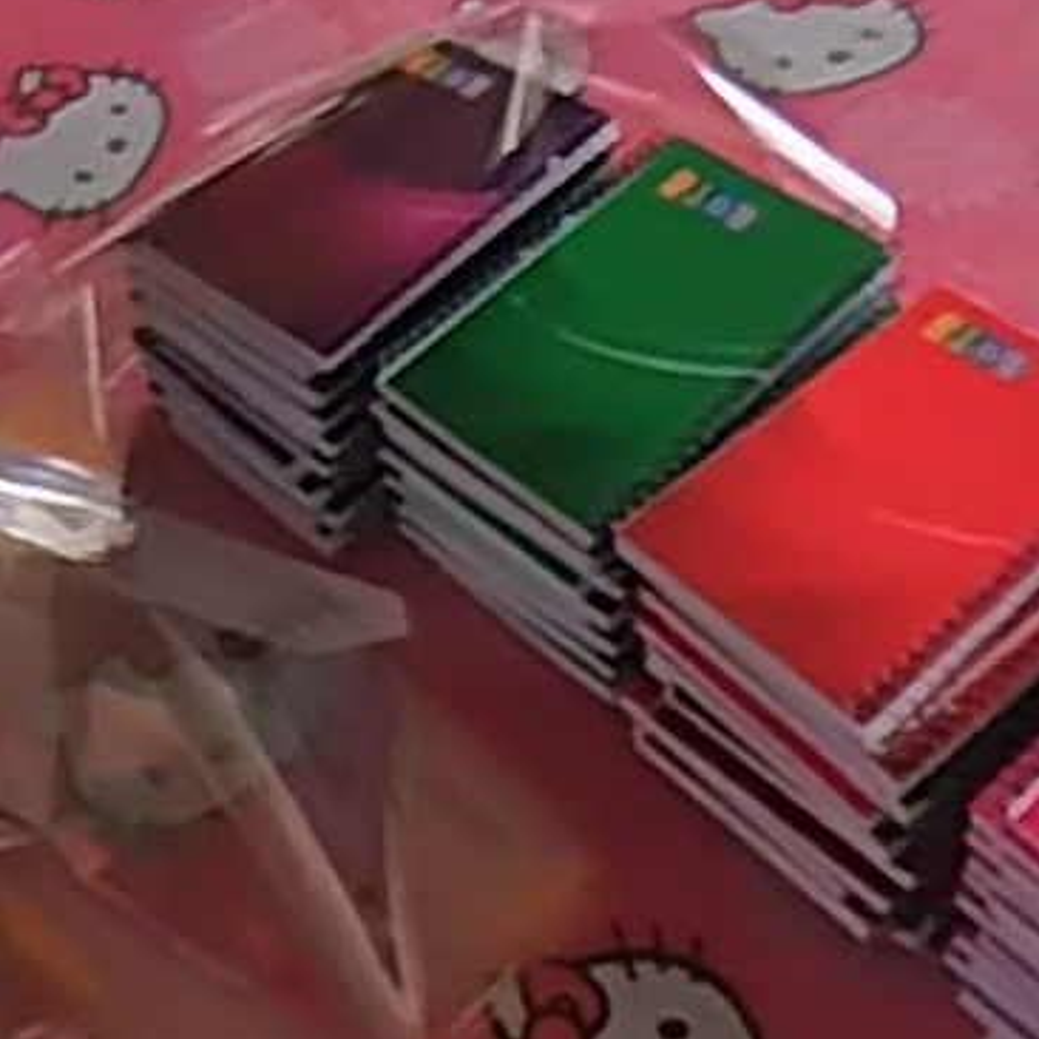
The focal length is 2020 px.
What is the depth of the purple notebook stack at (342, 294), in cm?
64.6
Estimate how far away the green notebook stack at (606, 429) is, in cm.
60.0
